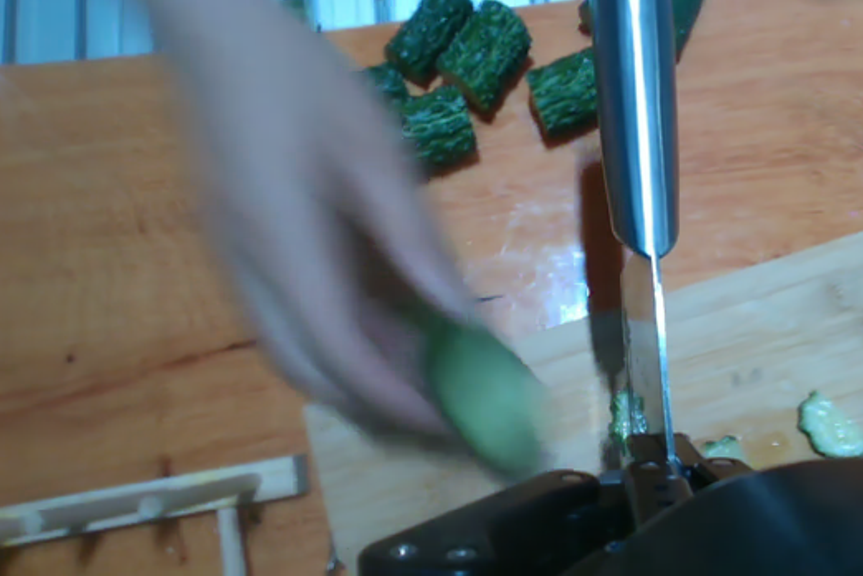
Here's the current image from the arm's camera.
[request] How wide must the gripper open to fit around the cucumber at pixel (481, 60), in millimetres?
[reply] 37
